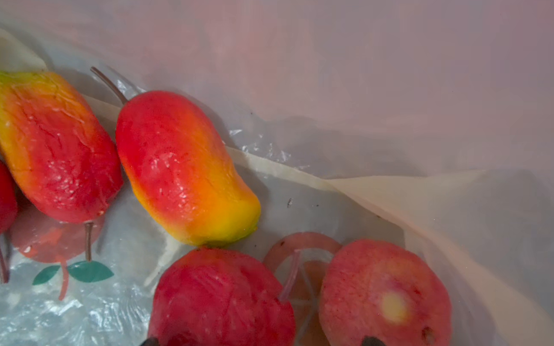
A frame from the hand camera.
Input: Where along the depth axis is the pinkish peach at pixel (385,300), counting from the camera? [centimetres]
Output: approx. 12.5 centimetres
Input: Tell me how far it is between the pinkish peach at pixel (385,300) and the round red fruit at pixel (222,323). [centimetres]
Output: approx. 7.1 centimetres
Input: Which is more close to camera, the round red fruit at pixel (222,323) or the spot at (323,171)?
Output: the round red fruit at pixel (222,323)
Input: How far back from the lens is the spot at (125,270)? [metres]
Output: approx. 0.140 metres
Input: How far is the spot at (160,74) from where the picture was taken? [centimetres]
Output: approx. 18.0 centimetres
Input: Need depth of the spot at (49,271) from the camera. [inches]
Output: approx. 5.1 inches
